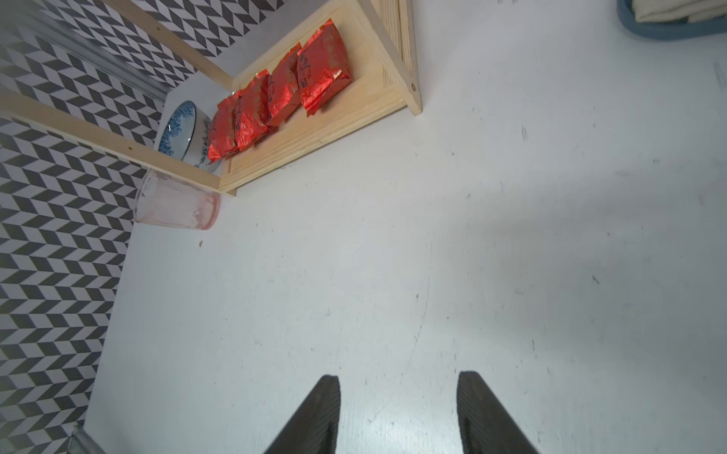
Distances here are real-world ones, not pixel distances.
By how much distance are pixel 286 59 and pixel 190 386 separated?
0.402 meters

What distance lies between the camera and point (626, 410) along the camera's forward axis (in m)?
0.137

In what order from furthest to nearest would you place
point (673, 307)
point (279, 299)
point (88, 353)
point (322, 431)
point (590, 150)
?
point (88, 353), point (279, 299), point (590, 150), point (673, 307), point (322, 431)

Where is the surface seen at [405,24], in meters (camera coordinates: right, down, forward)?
(0.025, -0.186, 0.238)

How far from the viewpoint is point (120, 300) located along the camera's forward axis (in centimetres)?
50.7

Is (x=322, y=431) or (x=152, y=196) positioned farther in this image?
(x=152, y=196)

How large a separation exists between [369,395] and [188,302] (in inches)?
12.53

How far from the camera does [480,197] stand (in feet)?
0.643

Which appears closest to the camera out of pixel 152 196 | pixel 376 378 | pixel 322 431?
pixel 322 431

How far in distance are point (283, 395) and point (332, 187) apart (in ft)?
0.664

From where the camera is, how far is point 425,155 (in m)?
0.225

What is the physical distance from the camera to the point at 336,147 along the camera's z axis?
0.282 metres

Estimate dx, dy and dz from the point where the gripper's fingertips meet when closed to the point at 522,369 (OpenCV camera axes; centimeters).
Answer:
(9.1, 2.8, 6.7)

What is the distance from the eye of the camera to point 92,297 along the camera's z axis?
21.85 inches

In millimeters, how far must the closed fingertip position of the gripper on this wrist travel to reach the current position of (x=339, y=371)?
149

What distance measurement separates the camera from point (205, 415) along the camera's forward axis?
0.996 feet

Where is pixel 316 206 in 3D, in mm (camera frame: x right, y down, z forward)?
(-68, -31, 280)

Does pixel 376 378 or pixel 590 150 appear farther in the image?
pixel 376 378

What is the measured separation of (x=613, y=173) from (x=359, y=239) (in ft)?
0.620

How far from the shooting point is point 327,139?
10.57 inches

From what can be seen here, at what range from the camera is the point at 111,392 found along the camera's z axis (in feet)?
1.450

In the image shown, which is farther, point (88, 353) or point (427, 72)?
point (88, 353)

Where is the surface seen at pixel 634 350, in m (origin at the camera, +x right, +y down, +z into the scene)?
(0.141, 0.059, 0.139)

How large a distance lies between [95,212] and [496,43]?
81.4cm

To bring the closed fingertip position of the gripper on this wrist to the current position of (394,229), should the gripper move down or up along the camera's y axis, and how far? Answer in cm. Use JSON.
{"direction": "up", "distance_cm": 5.6}

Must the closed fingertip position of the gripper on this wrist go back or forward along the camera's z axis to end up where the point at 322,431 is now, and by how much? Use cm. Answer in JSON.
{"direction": "back", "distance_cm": 2.5}

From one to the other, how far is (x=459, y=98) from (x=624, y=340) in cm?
19.4
